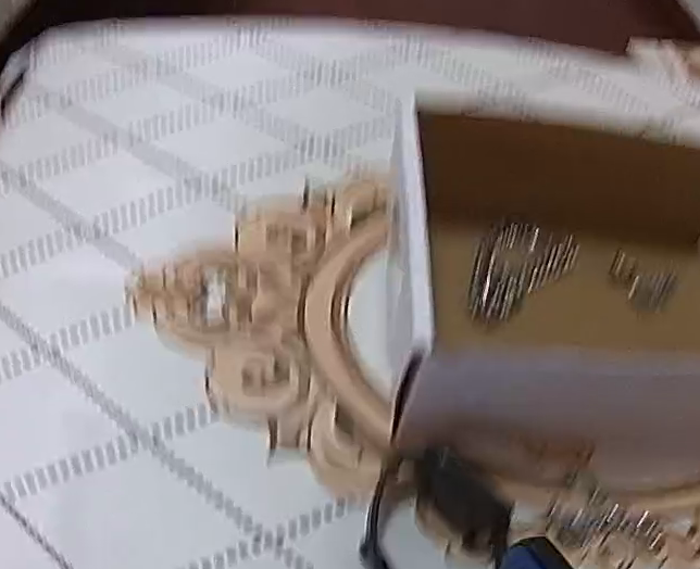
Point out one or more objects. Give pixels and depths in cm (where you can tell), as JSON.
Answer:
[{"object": "patterned table", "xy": [108, 479], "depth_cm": 23.5}, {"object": "black bracelet", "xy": [434, 566]}, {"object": "open cardboard box", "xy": [608, 370], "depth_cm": 20.4}, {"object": "silver chain", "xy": [521, 267]}]

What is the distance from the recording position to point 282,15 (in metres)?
1.243

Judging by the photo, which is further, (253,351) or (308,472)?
(253,351)

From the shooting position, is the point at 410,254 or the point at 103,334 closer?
the point at 410,254

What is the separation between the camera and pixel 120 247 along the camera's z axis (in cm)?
30.2

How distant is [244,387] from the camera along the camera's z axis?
0.867ft

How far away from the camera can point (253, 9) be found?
4.120 feet

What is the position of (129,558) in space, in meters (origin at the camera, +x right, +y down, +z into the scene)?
(-0.078, 0.100, 0.218)

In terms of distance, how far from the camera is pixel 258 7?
4.138 ft

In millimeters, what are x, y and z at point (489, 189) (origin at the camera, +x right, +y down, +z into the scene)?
(66, -44, 305)

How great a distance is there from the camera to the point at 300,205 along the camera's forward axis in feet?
1.067

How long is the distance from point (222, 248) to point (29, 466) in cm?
13.2

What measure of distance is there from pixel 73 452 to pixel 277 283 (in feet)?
0.378

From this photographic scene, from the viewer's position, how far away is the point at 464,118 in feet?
0.900

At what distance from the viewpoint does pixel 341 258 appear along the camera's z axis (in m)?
0.307

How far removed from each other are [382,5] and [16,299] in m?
1.185

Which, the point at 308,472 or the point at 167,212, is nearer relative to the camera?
the point at 308,472

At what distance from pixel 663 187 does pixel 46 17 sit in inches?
51.69
